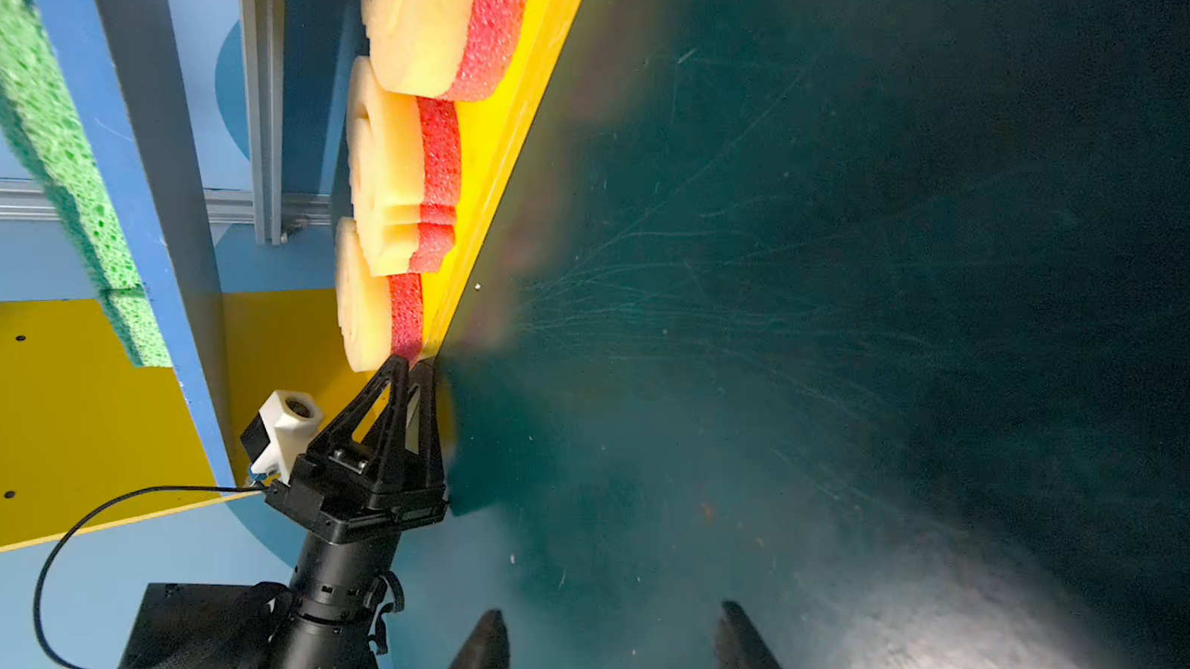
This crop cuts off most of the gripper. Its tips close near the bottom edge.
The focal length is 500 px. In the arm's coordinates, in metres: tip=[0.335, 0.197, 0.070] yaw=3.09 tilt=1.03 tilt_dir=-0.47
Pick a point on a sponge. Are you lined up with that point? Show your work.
Sponge: at (59, 161)
Going straight down, the gripper lands at: (795, 537)
Gap right in the image ≈ -0.168 m
Gap up in the image ≈ 0.097 m
Image right, in the arm's axes = (cos(yaw), sin(yaw)) = (cos(3.09), sin(3.09)) = (-0.999, 0.052)
Image up, in the arm's axes = (-sin(yaw), cos(yaw)) = (-0.052, -0.999)
Move = gap right × image right + gap up × image up = -0.168 × (-0.999, 0.052) + 0.097 × (-0.052, -0.999) = (0.163, -0.106) m
New position = tip + move = (0.335, 0.197) + (0.163, -0.106) = (0.498, 0.091) m
Length of the move = √(0.163² + (-0.106)²) = 0.194 m
Lined up (within 0.02 m)? 0.194 ≥ 0.02, so no
